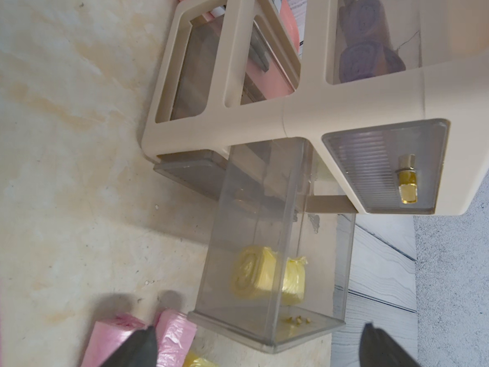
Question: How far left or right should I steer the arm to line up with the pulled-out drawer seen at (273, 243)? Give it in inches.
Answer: Right: 0.6 in

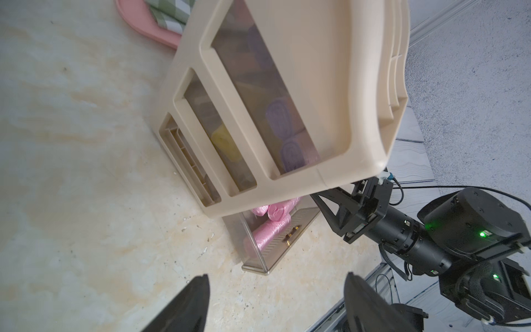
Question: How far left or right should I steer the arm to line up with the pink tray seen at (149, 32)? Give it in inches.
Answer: Left: 7.2 in

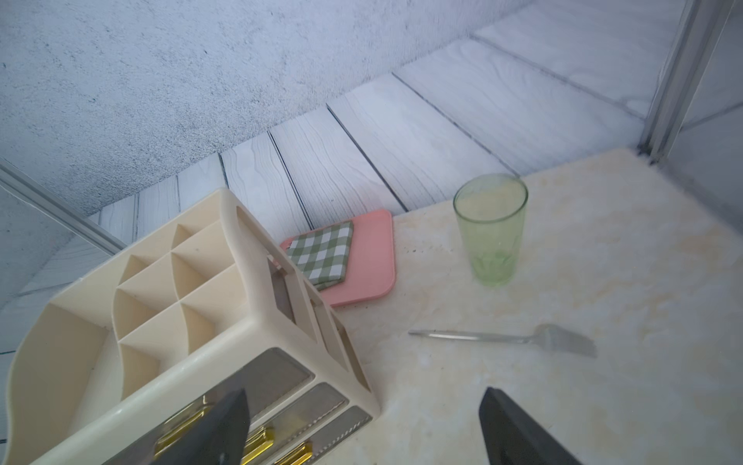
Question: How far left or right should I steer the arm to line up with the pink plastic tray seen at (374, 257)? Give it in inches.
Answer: Right: 0.4 in

